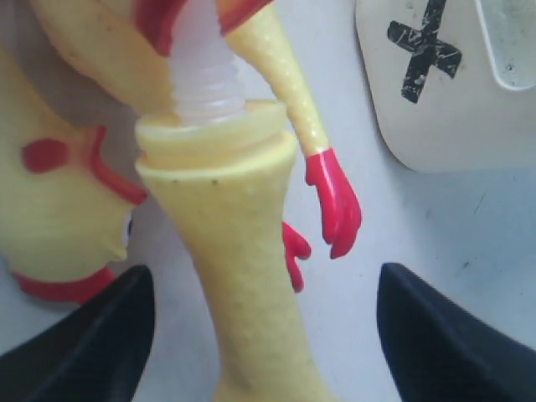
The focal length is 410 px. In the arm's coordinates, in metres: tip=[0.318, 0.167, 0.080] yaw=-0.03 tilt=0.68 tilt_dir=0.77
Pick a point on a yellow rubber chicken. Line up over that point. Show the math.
Yellow rubber chicken: pixel (65, 207)
Going straight down, the gripper lands at: (264, 292)
Gap right in the picture ≈ -0.048 m
Gap up in the picture ≈ 0.025 m
Picture right, in the arm's axes = (cos(yaw), sin(yaw)) = (cos(-0.03), sin(-0.03)) = (1.000, -0.030)
Picture up, in the arm's axes = (-sin(yaw), cos(yaw)) = (0.030, 1.000)
Move = gap right × picture right + gap up × picture up = -0.048 × (1.000, -0.030) + 0.025 × (0.030, 1.000) = (-0.047, 0.026) m
Target = tip + move = (0.318, 0.167) + (-0.047, 0.026) = (0.271, 0.193) m
Distance to move = √((-0.047)² + 0.026²) = 0.054 m
Lined up before moving (within 0.02 m)? 0.054 ≥ 0.02, so no
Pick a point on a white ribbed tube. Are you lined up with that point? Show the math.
White ribbed tube: pixel (209, 95)
Going straight down, the gripper lands at: (264, 292)
Gap right in the picture ≈ -0.029 m
Gap up in the picture ≈ 0.047 m
Picture right, in the arm's axes = (cos(yaw), sin(yaw)) = (cos(-0.03), sin(-0.03)) = (1.000, -0.030)
Picture up, in the arm's axes = (-sin(yaw), cos(yaw)) = (0.030, 1.000)
Move = gap right × picture right + gap up × picture up = -0.029 × (1.000, -0.030) + 0.047 × (0.030, 1.000) = (-0.028, 0.048) m
Target = tip + move = (0.318, 0.167) + (-0.028, 0.048) = (0.290, 0.215) m
Distance to move = √((-0.028)² + 0.048²) = 0.056 m
Lined up (within 0.02 m)? 0.056 ≥ 0.02, so no
